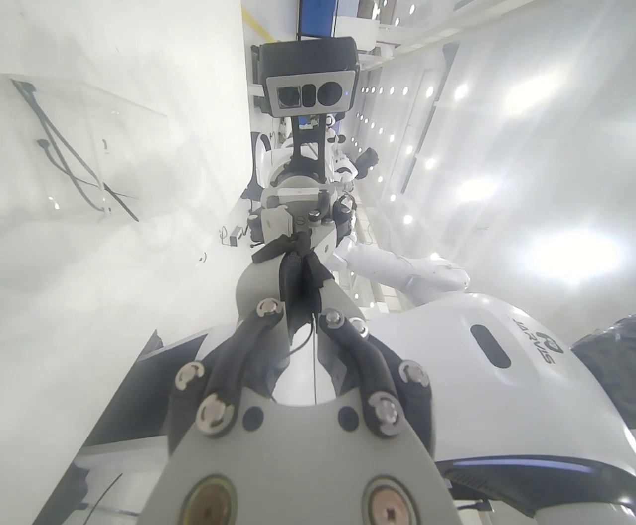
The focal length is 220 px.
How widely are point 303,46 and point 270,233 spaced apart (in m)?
0.125

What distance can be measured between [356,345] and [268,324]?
1.33 inches

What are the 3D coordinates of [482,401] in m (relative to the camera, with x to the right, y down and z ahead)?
(0.234, 0.187, 0.294)

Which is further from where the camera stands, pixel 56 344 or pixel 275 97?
pixel 56 344

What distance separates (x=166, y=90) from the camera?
0.280m

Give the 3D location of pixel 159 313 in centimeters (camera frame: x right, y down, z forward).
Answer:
(-19.9, 7.2, 30.1)

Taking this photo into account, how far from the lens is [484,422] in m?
0.285

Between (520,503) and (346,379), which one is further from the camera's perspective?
(520,503)

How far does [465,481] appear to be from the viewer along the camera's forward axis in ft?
1.011

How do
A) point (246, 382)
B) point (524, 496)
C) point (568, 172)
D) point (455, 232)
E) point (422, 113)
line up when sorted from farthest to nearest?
point (422, 113)
point (455, 232)
point (568, 172)
point (524, 496)
point (246, 382)

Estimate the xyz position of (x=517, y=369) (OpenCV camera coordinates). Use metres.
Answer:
(0.283, 0.145, 0.297)

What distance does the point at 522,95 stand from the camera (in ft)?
11.504

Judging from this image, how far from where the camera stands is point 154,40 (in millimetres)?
252

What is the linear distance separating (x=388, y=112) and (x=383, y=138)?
0.634 meters

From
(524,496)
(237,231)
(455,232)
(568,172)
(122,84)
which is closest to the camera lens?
(122,84)

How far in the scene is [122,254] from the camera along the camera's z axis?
0.771ft

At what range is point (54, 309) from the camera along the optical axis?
17.5 centimetres

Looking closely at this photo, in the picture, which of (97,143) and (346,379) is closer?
(346,379)

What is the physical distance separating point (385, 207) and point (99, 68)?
6750mm

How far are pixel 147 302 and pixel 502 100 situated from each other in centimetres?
569.9

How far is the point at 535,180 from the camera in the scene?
3.394m

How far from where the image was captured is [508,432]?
27.2cm

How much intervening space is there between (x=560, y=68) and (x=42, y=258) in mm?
5499
